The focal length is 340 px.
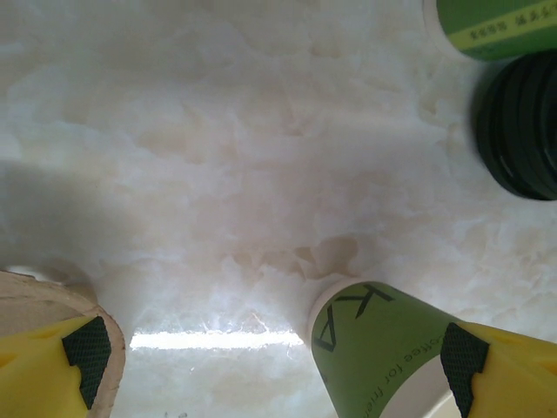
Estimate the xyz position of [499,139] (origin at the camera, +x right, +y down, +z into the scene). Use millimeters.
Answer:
(128, -41, 192)

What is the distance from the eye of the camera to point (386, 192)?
0.685ft

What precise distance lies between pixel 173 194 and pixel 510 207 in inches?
8.74

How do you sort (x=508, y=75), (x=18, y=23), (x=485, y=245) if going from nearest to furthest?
(x=18, y=23) < (x=508, y=75) < (x=485, y=245)

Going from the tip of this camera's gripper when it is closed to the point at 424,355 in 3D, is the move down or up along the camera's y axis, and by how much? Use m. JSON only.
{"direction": "down", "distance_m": 0.018}

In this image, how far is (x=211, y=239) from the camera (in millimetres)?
188

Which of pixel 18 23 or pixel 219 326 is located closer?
pixel 18 23

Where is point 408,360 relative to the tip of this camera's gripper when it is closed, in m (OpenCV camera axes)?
(0.049, 0.021, 0.032)

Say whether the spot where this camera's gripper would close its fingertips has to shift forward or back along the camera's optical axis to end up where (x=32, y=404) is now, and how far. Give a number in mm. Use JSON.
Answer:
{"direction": "back", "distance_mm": 26}

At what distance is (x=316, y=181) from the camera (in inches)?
7.76

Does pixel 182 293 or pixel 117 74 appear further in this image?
pixel 182 293

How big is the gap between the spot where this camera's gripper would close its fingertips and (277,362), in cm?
13.1

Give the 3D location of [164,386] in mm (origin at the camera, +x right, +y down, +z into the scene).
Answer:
(-62, 101, 197)

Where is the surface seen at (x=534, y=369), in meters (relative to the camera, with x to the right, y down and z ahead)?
(0.051, 0.031, 0.066)

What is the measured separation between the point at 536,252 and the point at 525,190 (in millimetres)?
77

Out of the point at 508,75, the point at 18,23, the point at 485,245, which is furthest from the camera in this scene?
the point at 485,245

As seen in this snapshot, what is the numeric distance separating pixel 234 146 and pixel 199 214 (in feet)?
0.134

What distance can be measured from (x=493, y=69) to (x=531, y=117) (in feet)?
0.195

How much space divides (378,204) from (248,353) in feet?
0.393

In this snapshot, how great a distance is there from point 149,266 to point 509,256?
241 millimetres

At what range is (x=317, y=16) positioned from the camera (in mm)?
181

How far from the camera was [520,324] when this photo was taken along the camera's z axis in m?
0.254

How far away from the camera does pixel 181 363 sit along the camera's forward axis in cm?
19.7

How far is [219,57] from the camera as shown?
0.174 m

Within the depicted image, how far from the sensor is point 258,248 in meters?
0.196

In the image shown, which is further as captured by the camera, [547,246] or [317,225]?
[547,246]

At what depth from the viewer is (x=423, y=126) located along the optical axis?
20.7 cm
